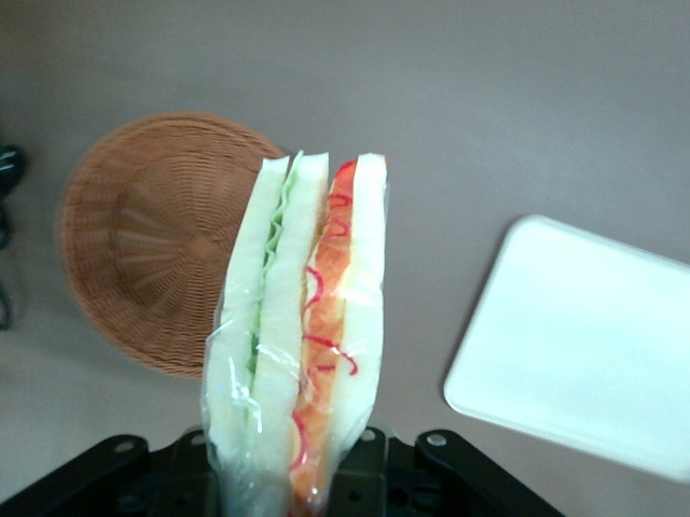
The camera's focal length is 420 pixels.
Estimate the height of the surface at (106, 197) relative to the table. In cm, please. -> 2 cm
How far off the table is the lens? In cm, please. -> 50 cm
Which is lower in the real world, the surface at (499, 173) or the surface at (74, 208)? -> The surface at (499, 173)
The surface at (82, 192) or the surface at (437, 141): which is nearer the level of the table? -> The surface at (437, 141)
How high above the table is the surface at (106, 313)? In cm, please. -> 4 cm
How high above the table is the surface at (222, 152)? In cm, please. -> 2 cm
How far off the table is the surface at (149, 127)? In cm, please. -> 5 cm
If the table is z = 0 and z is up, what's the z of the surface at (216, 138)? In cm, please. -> 3 cm
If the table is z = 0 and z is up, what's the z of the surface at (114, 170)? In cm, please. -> 3 cm
